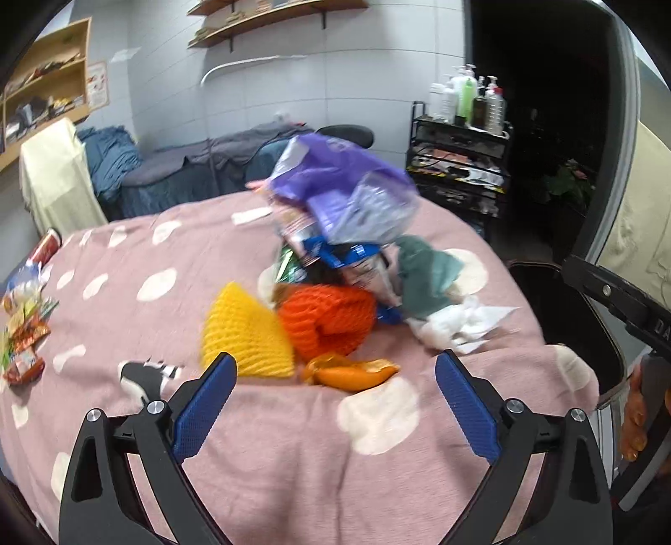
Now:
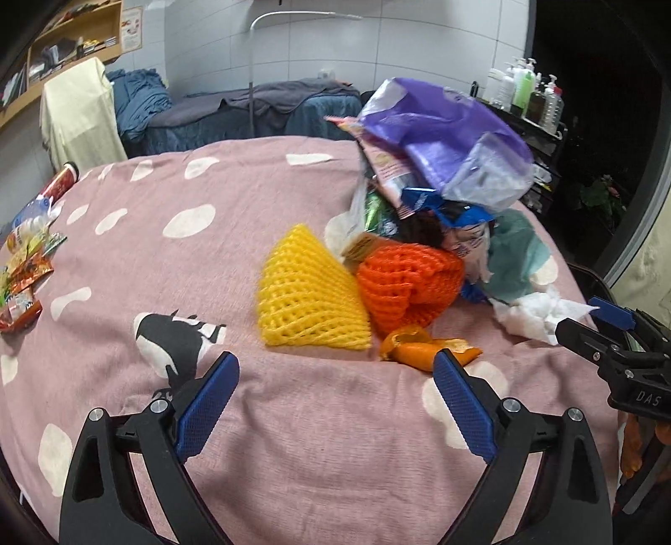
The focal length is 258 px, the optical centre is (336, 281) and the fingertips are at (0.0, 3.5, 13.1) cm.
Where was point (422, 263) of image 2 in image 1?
[319, 302]
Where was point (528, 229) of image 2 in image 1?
[425, 250]
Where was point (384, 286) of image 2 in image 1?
[294, 324]
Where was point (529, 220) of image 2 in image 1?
[426, 241]
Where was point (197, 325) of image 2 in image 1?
[161, 367]
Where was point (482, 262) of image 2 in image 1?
[387, 288]
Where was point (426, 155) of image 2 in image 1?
[322, 205]
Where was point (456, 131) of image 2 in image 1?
[348, 176]
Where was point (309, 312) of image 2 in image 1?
[236, 351]
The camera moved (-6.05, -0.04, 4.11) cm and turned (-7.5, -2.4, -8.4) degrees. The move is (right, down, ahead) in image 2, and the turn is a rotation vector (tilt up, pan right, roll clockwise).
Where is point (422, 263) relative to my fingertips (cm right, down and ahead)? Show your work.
In image 1: (319, 302)
Lens distortion: small
Corrected for the turn = (319, 302) rotated by (7.5, 2.4, 8.4) degrees = (329, 266)
Parallax in x = 329 − 422 = -93 px
Pixels from centre = 329 − 336 = -7 px
Depth = (focal length × move right − pixels from centre × move ahead) ÷ parallax = (258 × (-6.05) − (-7) × 4.11) ÷ (-93) = (-1560.9 − (-28.77)) ÷ (-93) = -1532.13 ÷ (-93) = 16.5 cm
Right of the camera ≈ 5.7 cm
Down from the camera ≈ -1.2 cm
From the fingertips = (right, down, depth) − fingertips = (5.7, -1.2, 16.5) − (0.0, 3.5, 13.1) = (5.7, -4.7, 3.4) cm
Between the fingers? no
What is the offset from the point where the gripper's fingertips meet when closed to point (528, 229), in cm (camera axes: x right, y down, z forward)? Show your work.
In image 1: (425, 250)
Lens distortion: too large to triangulate
Depth ≈ 15.9 cm
Right of the camera ≈ 15.1 cm
Down from the camera ≈ -4.2 cm
From the fingertips = (right, down, depth) − fingertips = (15.1, -4.2, 15.9) − (0.0, 3.5, 13.1) = (15.1, -7.7, 2.8) cm
Between the fingers? no
